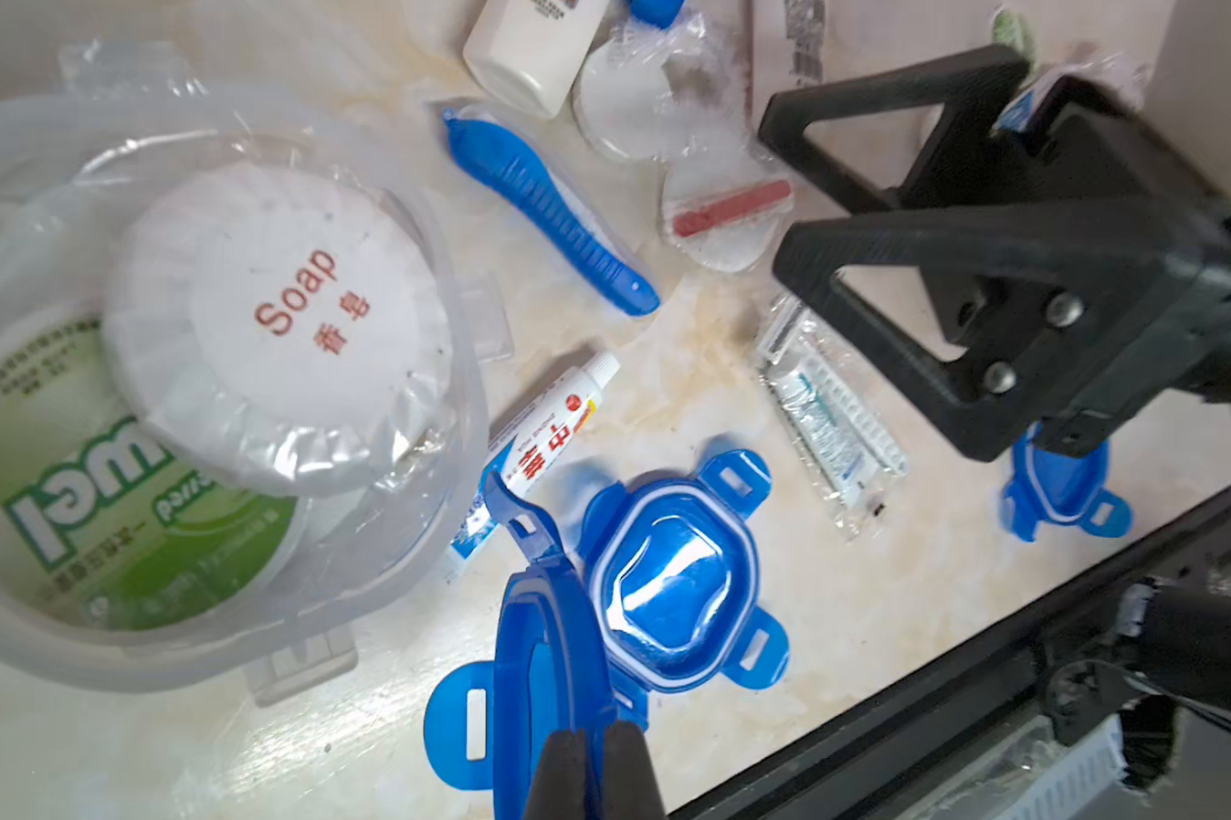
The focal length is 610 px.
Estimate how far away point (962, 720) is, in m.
0.351
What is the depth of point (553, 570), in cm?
14.4
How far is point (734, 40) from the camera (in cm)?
29.0
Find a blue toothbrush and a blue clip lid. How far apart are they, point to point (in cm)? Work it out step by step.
Blue toothbrush: at (493, 152), depth ≈ 23.0 cm
Blue clip lid: at (1059, 490), depth ≈ 38.8 cm
Difference in the image plane ≈ 36.2 cm
Depth difference = 38.8 - 23.0 = 15.8 cm
Straight-line distance = sqrt(difference in the image plane^2 + depth difference^2) = sqrt(36.2^2 + 15.8^2) = 39.5 cm
